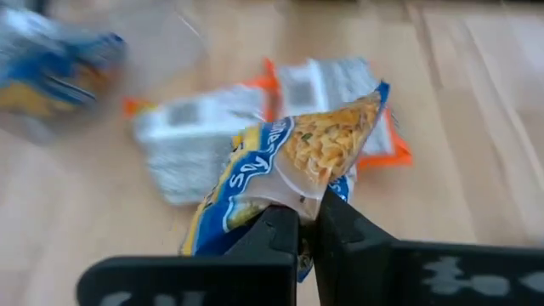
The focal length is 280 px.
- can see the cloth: no
- depth at the point at column 299, row 69: 28.1 centimetres
- pixel of the blue-yellow noodle packet: column 280, row 161
